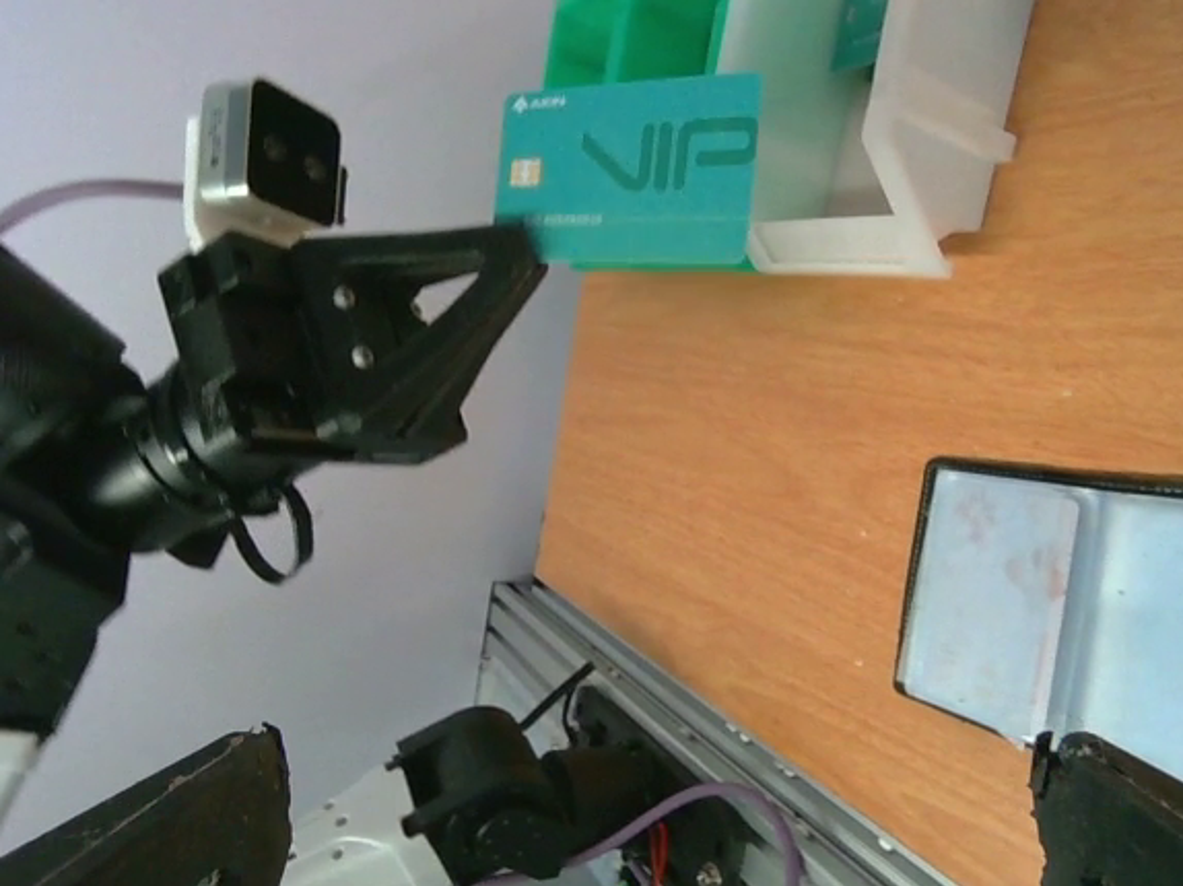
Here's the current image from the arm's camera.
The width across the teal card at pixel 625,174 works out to 54 mm.
